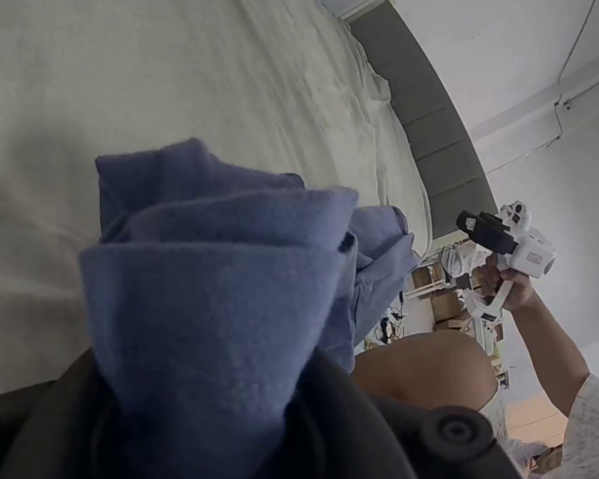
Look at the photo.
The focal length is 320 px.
Prompt: Estimate the distance from the camera to the point at (6,296). Measure in centimeters.
Response: 6.7 cm

Prompt: Nearer to camera: the point at (55,123), or the point at (445,53)?
Response: The point at (55,123)

Prompt: Order the point at (23,87) and the point at (363,13) by distance to the camera: which is closest?
Response: The point at (23,87)

Prompt: What's the depth to the point at (331,70)? Measure in centimeters.
Response: 57.6 cm

Prompt: Under 1000 cm from the camera, the point at (457,318)? Return a boolean.
Response: True

